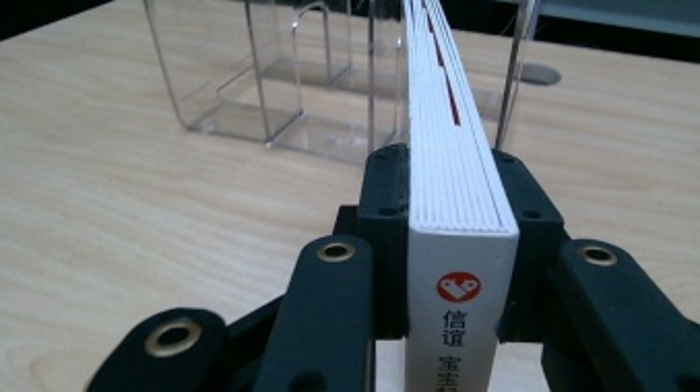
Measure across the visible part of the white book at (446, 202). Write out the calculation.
True size ≈ 1.6 cm
Edges: (410, 203), (507, 202)
Size in pixels = sqrt((507 - 410)^2 + (203 - 202)^2) = 97 px
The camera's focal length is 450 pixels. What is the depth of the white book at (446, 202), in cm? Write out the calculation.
Depth = focal length * true size / size in pixels = 450 * 1.6 / 97 = 7.4 cm
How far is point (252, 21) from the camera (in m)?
0.273
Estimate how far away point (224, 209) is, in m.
0.277
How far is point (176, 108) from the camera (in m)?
0.333
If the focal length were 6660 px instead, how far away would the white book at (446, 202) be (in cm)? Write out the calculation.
Depth = focal length * true size / size in pixels = 6660 * 1.6 / 97 = 109.9 cm
